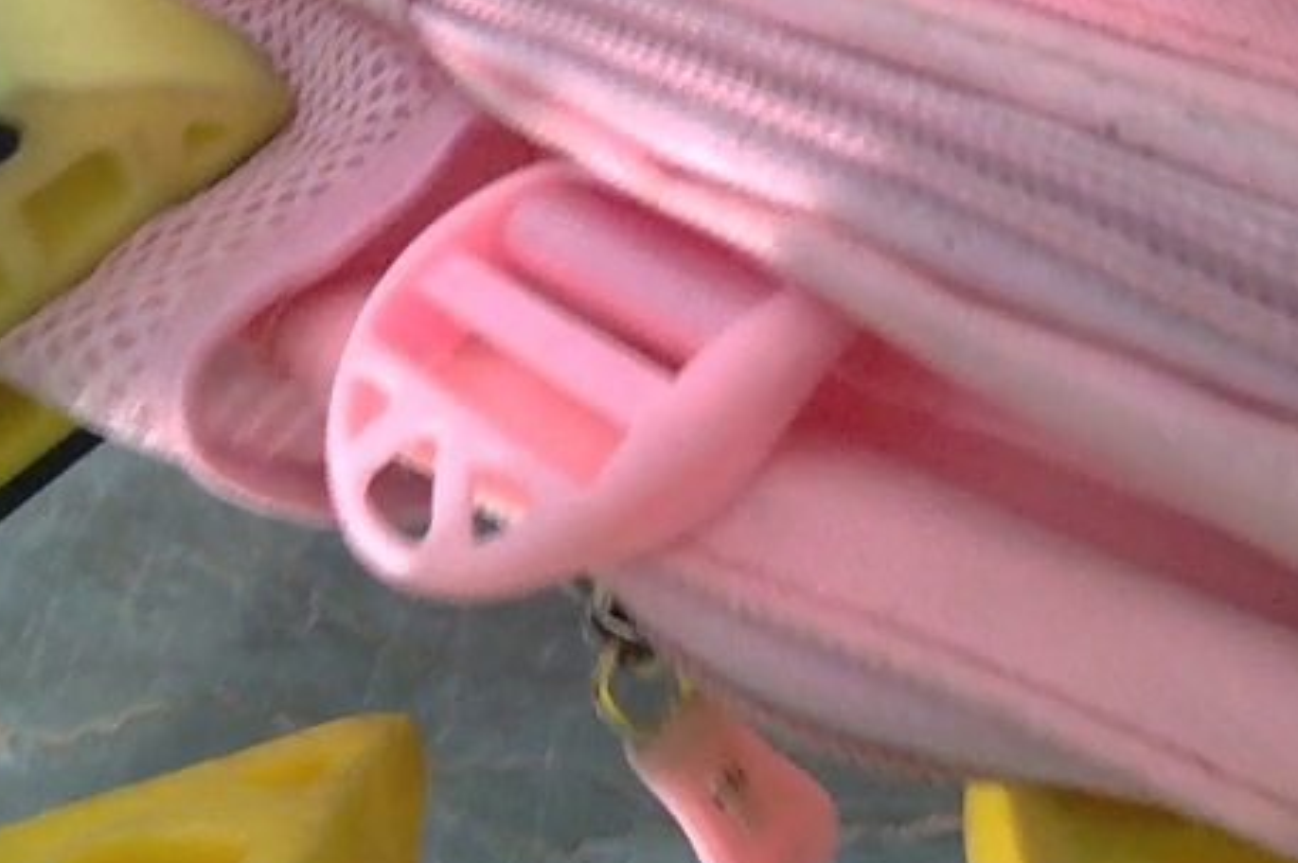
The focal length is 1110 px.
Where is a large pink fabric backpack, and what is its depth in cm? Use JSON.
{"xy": [924, 183], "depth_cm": 7.3}
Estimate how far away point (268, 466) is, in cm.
10.1
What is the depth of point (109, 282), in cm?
10.6
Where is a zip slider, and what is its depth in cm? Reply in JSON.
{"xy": [759, 821], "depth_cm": 13.1}
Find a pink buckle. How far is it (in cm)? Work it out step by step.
Position in the image: (583, 367)
Edges: (415, 586), (677, 226)
Apparent size = sqrt((677 - 415)^2 + (586 - 226)^2) = 445 px
Actual size ≈ 3.4 cm
Distance from the camera = focal length * actual size / apparent size = 1110 * 3.4 / 445 = 8.5 cm
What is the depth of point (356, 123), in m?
0.114
